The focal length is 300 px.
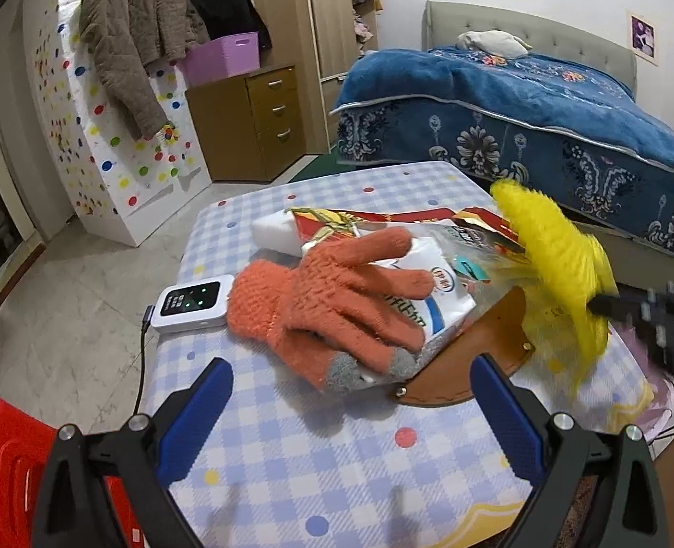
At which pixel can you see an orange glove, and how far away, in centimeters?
(318, 301), 18.3 centimeters

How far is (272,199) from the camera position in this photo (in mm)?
437

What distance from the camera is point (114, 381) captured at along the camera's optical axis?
70.8 centimetres

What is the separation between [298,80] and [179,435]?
67.53 inches

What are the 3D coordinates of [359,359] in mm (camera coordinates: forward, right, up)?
(172, 13, -51)

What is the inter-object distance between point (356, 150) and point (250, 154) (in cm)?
94.1

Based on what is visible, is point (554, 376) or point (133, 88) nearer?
point (554, 376)

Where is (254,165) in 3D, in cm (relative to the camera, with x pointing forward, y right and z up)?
(141.9, -43.0, 56.0)

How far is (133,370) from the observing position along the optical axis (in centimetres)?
73.8

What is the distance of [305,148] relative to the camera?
164.7cm

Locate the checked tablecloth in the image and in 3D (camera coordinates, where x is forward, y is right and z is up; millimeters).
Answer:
[342, 465], at (165, 2, -125)

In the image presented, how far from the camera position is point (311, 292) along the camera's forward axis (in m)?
0.189

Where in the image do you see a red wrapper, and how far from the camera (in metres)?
(347, 220), 0.298 metres

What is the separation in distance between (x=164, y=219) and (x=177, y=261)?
0.425m

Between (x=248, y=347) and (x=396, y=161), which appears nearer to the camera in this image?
(x=248, y=347)

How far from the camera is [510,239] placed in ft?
0.917

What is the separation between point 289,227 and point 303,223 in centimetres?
2.1

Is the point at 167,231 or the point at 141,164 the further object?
the point at 167,231

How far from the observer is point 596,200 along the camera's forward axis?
452mm

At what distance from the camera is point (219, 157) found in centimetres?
146.2

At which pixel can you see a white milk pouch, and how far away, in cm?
[452,300], 20.6 cm
